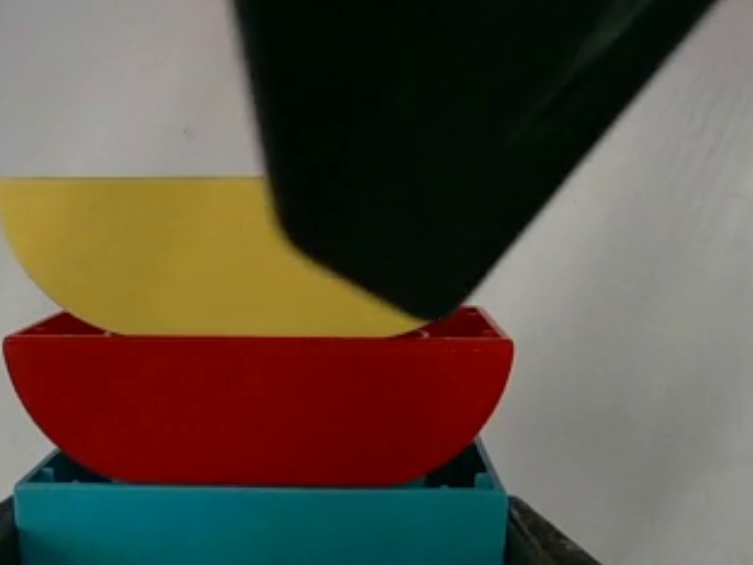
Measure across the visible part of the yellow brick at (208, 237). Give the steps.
Actual size: about 1.8 cm
Endpoints: (208, 178), (208, 335)
Apparent size = 335 - 178 = 157 px
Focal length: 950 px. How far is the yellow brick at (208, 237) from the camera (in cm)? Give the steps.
Depth = focal length * actual size / apparent size = 950 * 1.8 / 157 = 10.9 cm
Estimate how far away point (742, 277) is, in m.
0.27
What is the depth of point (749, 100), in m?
0.28
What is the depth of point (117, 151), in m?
0.34
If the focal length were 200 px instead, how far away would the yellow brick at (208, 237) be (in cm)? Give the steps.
Depth = focal length * actual size / apparent size = 200 * 1.8 / 157 = 2.3 cm
